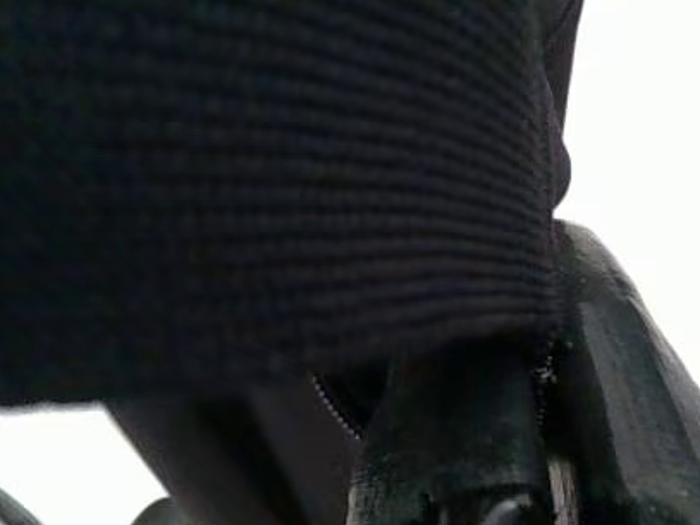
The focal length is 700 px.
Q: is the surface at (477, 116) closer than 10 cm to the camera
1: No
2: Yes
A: 2
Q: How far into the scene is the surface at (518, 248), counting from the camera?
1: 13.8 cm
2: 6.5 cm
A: 2
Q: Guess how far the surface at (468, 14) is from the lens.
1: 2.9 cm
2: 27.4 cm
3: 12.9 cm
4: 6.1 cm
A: 4
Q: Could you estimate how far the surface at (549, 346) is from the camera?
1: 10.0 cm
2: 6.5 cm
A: 2
